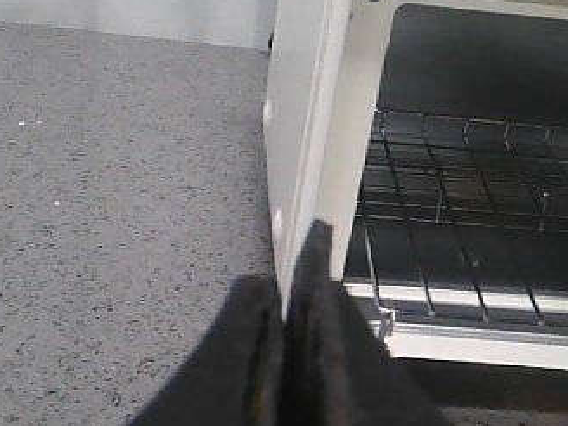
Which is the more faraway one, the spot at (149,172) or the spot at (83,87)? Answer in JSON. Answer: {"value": "spot at (83,87)"}
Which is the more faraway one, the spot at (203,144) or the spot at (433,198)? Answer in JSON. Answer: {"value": "spot at (203,144)"}
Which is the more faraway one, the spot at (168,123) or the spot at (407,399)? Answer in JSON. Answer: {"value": "spot at (168,123)"}
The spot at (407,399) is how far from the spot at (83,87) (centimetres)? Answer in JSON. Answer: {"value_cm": 58.4}
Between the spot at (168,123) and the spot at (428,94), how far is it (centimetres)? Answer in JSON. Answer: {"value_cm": 18.8}
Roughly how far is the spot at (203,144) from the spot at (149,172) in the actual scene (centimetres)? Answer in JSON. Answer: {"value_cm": 5.4}
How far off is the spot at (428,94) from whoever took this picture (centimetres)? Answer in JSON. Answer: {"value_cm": 53.7}
